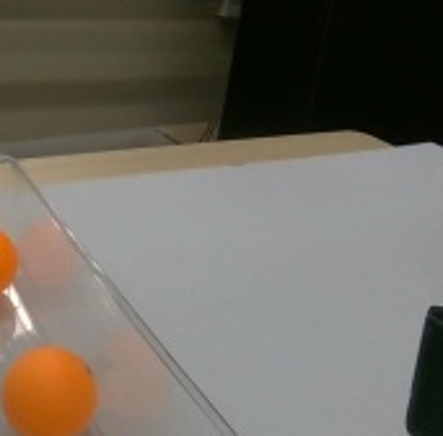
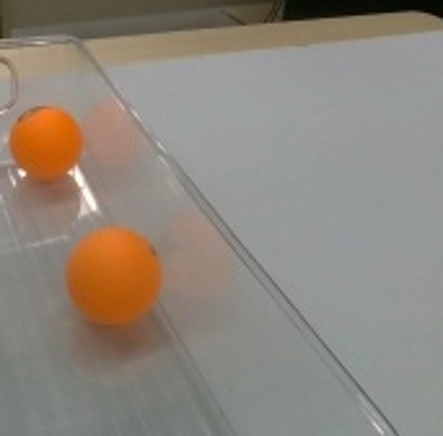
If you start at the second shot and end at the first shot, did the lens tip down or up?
up
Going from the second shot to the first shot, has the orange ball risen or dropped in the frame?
dropped
